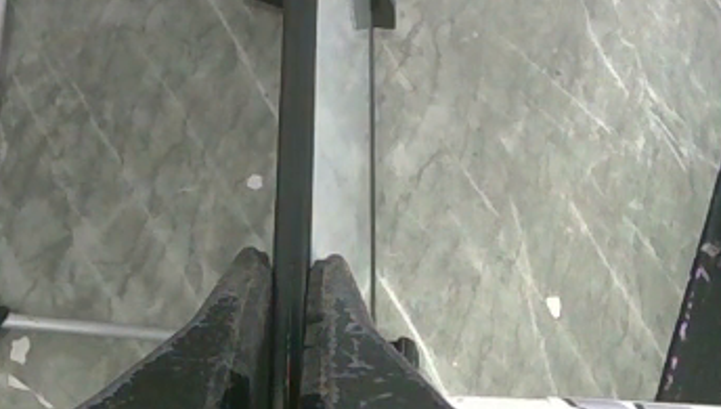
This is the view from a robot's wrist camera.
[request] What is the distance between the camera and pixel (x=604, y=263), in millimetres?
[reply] 459 millimetres
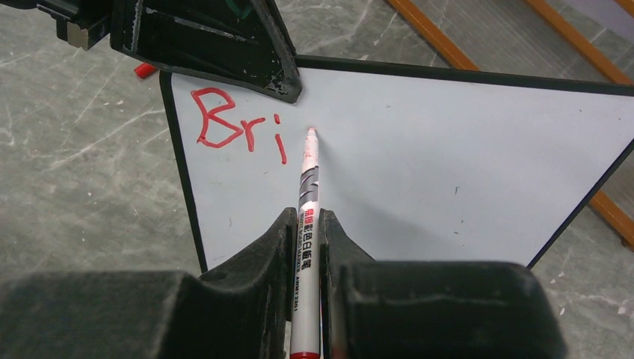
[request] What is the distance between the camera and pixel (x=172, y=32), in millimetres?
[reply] 142 millimetres
